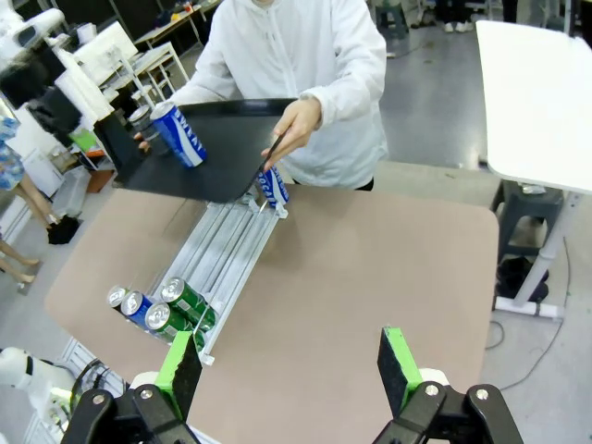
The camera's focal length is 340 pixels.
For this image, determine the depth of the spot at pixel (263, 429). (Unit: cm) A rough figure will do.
Approximately 49 cm.
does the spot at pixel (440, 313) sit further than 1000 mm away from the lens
No.
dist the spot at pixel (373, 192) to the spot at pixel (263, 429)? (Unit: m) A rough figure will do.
Approximately 0.54 m.
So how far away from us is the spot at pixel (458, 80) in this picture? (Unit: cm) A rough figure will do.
Approximately 251 cm.
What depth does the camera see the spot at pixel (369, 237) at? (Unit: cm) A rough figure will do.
Approximately 67 cm.
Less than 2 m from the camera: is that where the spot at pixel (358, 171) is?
Yes.
